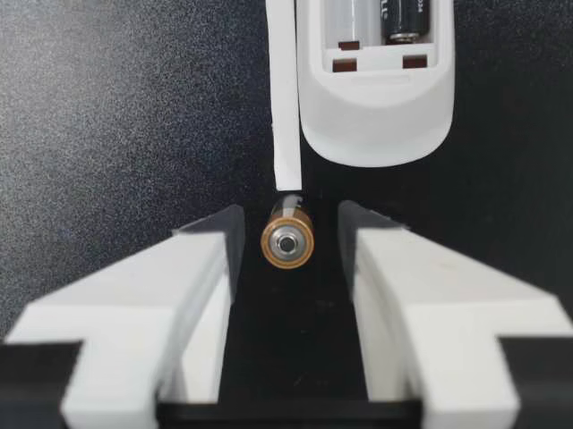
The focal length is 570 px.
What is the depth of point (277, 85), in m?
0.188
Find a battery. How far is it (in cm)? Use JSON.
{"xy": [405, 17], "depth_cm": 16.2}
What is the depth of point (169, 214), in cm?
19.6
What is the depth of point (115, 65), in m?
0.189
